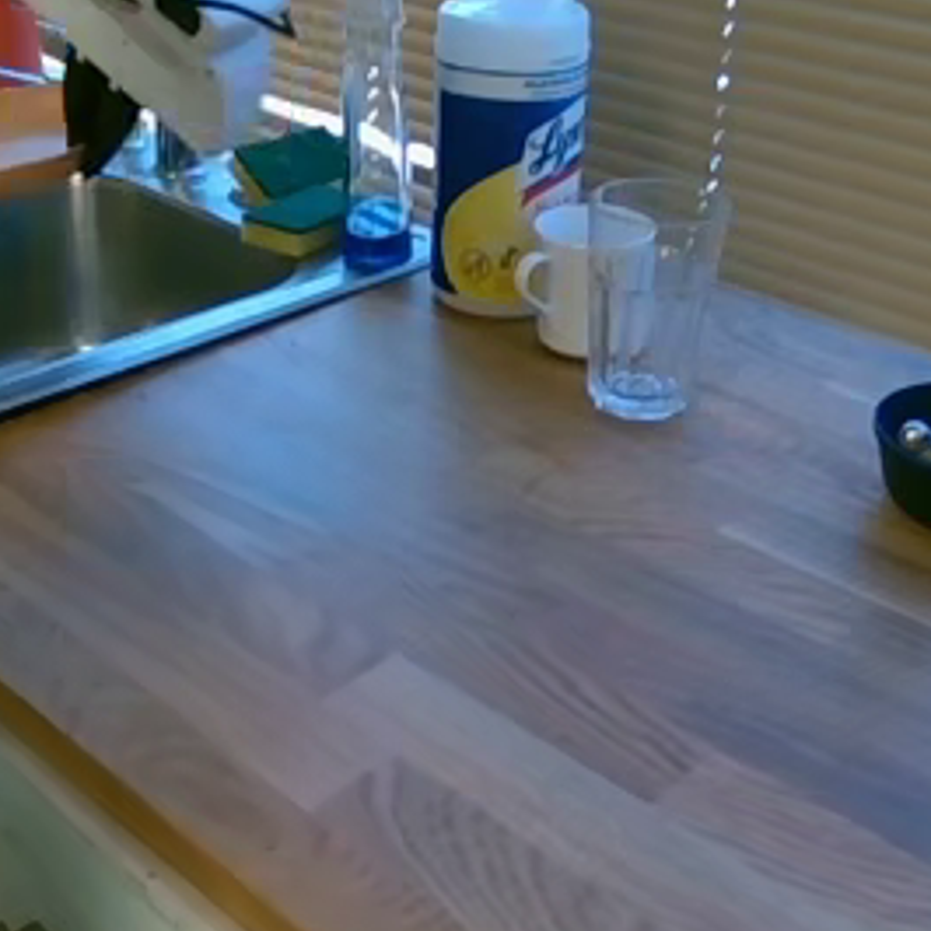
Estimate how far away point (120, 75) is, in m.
0.80
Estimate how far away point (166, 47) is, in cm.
76.9
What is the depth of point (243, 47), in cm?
75.2
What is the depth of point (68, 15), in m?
0.80
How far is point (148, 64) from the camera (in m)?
0.78
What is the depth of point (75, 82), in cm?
83.8
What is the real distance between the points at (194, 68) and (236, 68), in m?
0.03
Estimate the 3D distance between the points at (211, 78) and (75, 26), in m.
0.11
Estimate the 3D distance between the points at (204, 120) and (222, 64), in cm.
4.4
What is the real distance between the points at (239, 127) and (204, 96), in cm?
2.8
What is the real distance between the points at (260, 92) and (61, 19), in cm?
13.2
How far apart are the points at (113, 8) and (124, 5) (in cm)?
1.0
